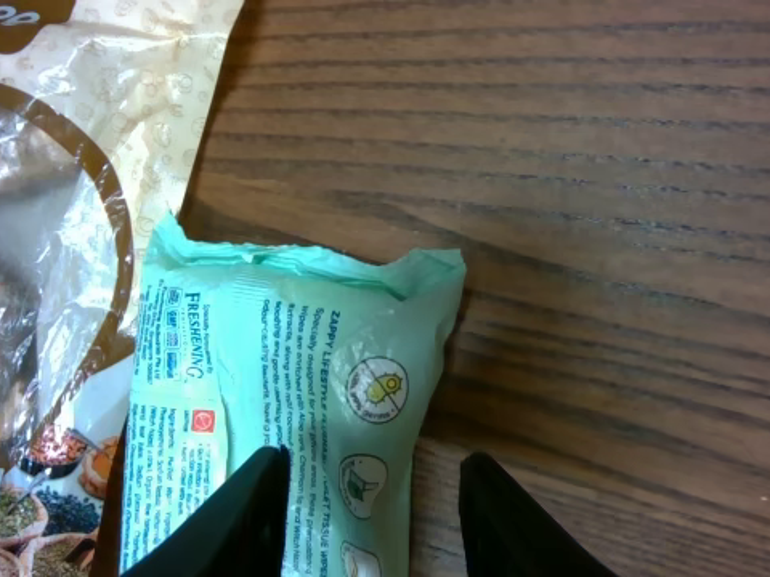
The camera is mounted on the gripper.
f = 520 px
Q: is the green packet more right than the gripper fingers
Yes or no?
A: No
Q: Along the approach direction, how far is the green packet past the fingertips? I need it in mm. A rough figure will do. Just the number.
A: 19
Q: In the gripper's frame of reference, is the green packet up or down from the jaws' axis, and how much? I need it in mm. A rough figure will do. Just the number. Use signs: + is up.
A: +13
